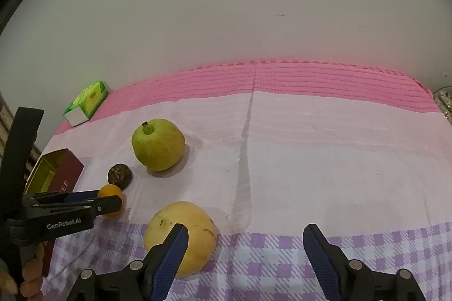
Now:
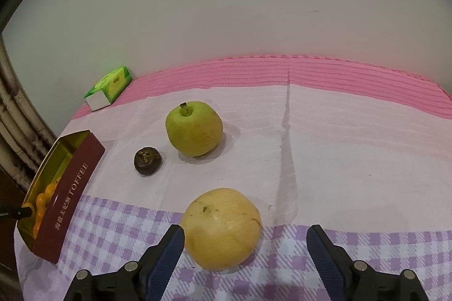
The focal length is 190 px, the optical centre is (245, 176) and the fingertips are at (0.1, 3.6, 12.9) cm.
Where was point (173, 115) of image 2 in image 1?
[137, 134]
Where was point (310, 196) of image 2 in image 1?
[264, 204]
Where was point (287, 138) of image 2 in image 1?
[245, 148]
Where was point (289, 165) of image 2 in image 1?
[245, 175]
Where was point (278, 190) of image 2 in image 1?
[235, 200]
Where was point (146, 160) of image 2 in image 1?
[117, 176]
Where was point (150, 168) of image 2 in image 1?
[122, 184]
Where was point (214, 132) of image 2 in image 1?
[174, 148]
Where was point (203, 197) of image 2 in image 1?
[162, 211]
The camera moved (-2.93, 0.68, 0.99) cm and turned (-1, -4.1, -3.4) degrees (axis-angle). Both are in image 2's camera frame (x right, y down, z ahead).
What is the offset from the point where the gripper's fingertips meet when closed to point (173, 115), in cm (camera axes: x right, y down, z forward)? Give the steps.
Same point in image 1: (137, 134)
Lens distortion: too large to triangulate
Depth ~ 18.8 cm
Right of the camera ~ -7.8 cm
Down from the camera ~ -6.6 cm
Offset = (right, down, depth) - fingertips = (-7.8, -6.6, 18.8) - (0.1, 3.6, 12.9) = (-7.9, -10.2, 5.9) cm
Between the fingers? no
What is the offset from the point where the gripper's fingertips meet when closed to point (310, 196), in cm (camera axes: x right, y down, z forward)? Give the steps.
Same point in image 1: (264, 204)
Lens distortion: small
Corrected for the turn = (264, 204) rotated by (1, 4.1, 3.4) degrees = (276, 202)
Disparity in x = 276 - 310 = -34 px
Pixels from centre = 276 - 245 = 31 px
Depth = (focal length * move right - pixels from centre * move ahead) / disparity = (190 * (-2.93) - 31 * 0.99) / (-34) = (-556.7 - 30.69) / (-34) = -587.39 / (-34) = 17.3 cm
Right of the camera ~ 6.2 cm
Down from the camera ~ 1.8 cm
Offset = (right, down, depth) - fingertips = (6.2, 1.8, 17.3) - (0.1, 3.6, 12.9) = (6.1, -1.8, 4.4) cm
Between the fingers? no
